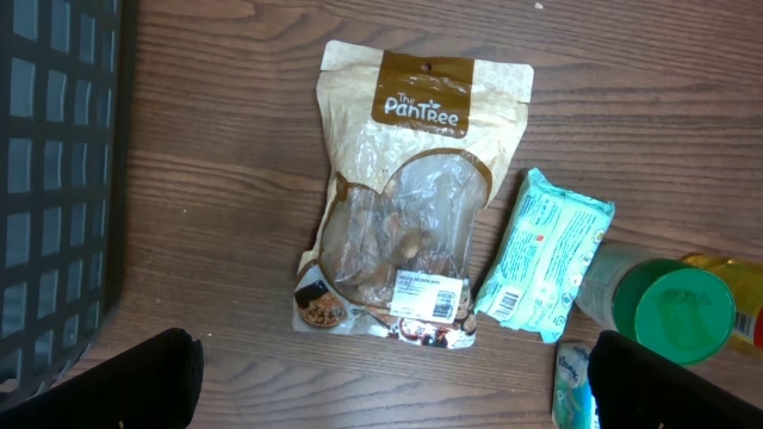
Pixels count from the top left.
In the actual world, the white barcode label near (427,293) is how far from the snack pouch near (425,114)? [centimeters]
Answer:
12.9 cm
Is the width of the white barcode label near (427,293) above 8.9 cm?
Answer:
no
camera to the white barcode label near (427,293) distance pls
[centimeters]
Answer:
It's 28.5 cm away.
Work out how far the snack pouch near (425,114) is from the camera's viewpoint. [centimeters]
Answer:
The depth is 27.5 cm.
